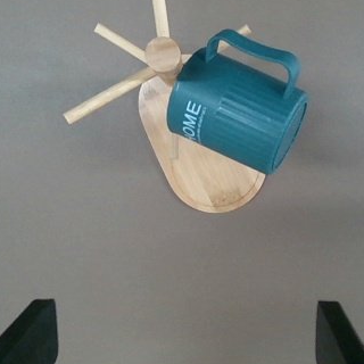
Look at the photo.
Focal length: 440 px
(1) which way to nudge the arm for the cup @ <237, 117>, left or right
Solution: Right.
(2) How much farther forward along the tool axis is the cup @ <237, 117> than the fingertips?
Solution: Approximately 185 millimetres.
